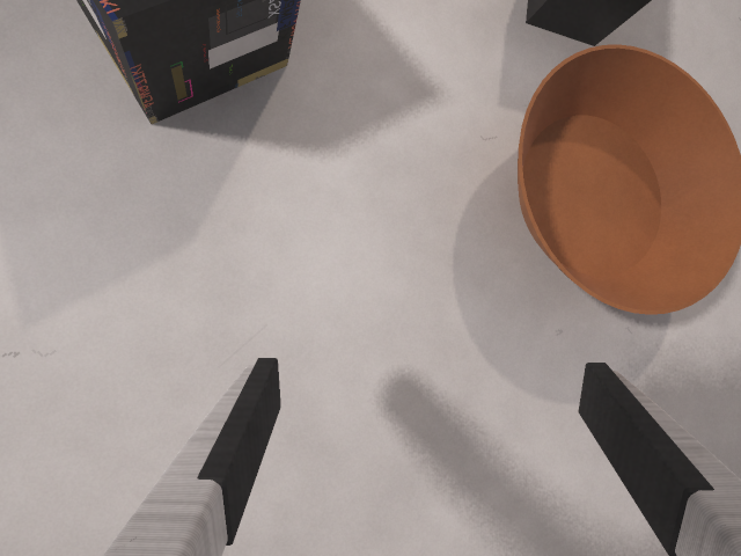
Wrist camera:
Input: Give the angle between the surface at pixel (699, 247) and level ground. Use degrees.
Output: About 58 degrees.
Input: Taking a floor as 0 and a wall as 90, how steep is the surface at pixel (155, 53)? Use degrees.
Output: About 90 degrees.
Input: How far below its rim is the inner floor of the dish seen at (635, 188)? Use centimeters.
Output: About 2.5 centimetres.
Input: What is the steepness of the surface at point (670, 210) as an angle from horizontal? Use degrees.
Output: About 57 degrees.
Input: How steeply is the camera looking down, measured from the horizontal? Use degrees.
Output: About 73 degrees.
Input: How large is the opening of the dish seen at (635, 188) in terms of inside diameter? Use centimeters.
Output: About 9.9 centimetres.
